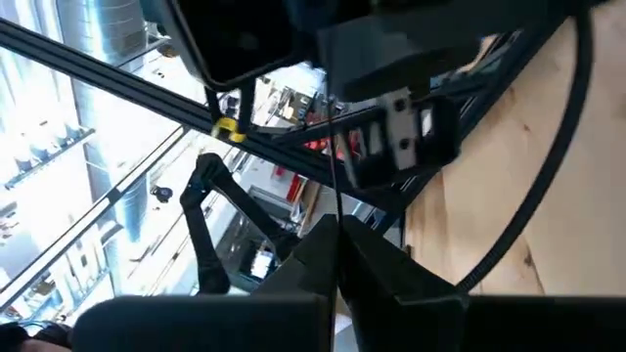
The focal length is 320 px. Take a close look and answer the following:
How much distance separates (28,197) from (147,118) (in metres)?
1.22

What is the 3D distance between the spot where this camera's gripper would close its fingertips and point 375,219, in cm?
45.6

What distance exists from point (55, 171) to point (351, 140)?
3.27 m

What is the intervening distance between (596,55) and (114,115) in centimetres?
334.4

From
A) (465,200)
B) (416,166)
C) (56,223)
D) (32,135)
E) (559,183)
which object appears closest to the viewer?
(416,166)

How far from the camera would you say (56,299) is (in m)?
2.83

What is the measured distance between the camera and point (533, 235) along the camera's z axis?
22.9 centimetres

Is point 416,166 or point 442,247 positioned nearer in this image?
point 416,166

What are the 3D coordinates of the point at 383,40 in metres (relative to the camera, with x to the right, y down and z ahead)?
(0.023, -0.043, 0.100)

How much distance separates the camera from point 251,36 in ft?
0.44

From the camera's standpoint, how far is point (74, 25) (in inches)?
94.56

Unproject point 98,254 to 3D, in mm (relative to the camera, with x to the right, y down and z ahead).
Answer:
(-2096, 782, 3112)

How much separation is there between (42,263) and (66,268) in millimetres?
384

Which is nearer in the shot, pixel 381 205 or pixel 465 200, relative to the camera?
pixel 465 200

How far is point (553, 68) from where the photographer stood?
283 millimetres

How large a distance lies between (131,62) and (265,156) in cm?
308.9

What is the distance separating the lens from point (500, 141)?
32.0 centimetres

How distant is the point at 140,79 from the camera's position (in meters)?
0.50

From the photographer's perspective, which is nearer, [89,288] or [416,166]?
[416,166]

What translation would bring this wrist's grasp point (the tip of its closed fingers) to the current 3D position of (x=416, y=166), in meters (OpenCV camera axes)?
(0.043, -0.023, 0.053)

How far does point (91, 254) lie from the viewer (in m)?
3.05

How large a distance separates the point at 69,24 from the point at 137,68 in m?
0.67

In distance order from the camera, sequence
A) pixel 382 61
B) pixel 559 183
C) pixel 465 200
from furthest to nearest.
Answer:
pixel 465 200 > pixel 559 183 > pixel 382 61

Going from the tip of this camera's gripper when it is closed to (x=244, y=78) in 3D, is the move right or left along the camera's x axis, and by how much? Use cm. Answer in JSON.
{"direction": "left", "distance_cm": 3.9}

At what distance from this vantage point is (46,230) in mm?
2672

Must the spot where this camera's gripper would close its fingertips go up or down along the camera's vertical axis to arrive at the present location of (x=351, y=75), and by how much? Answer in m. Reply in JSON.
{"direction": "up", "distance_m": 0.055}

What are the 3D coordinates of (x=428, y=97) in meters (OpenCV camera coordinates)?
(0.057, -0.038, 0.155)
